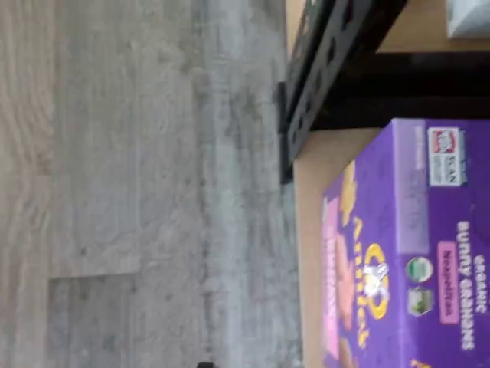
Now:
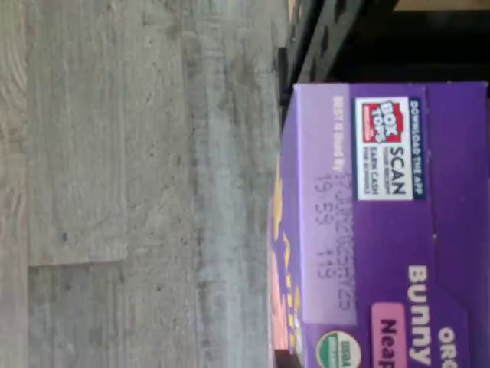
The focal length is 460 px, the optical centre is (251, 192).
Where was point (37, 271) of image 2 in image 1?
[57, 282]
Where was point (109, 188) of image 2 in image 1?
[125, 206]
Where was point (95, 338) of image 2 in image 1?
[108, 343]
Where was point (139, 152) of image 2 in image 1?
[153, 174]
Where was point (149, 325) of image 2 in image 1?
[158, 332]
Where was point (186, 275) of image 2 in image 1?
[193, 286]
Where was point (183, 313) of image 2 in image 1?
[189, 321]
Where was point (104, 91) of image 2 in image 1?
[122, 120]
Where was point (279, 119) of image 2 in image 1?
[278, 145]
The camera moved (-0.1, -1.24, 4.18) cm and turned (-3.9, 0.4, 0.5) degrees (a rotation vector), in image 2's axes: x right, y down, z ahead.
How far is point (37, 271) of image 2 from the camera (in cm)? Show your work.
Match in image 1: (57, 282)
Lens distortion: small
Without the rotation = (57, 282) rotated by (3.9, -0.4, -0.5) degrees = (56, 252)
Disparity in x = 56 - 37 = 19 px
Pixels from centre = 56 - 251 = -195 px
Depth = (focal length * move right - pixels from centre * move ahead) / disparity = (460 * (-0.1) - (-195) * 4.18) / 19 = (-46 - (-815.1)) / 19 = 769.1 / 19 = 40.5 cm
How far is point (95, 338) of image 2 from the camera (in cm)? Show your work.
Match in image 1: (108, 343)
Lens distortion: small
Without the rotation = (108, 343) rotated by (3.9, -0.4, -0.5) degrees = (108, 311)
Disparity in y = 311 - 338 = -27 px
Pixels from centre = 311 - 192 = 119 px
Depth = (focal length * move down - pixels from centre * move ahead) / disparity = (460 * (-1.24) - 119 * 4.18) / (-27) = (-570.4 - 497.42) / (-27) = -1067.82 / (-27) = 39.5 cm
